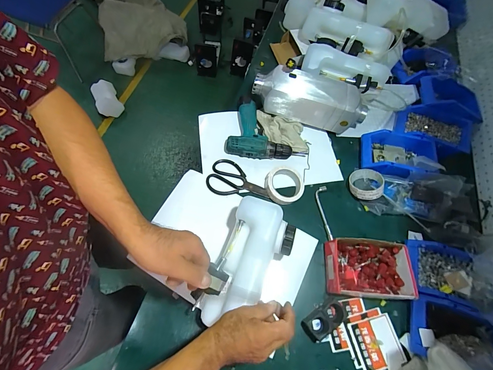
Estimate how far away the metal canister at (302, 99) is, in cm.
80.0
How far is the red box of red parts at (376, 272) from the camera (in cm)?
60.2
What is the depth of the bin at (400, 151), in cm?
73.2
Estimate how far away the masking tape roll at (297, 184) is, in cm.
70.0
